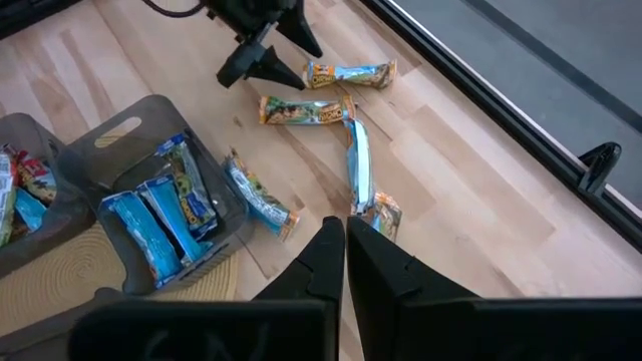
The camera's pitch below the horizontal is 69°.
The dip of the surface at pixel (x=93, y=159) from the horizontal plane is 90°.
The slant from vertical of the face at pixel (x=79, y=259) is 89°.
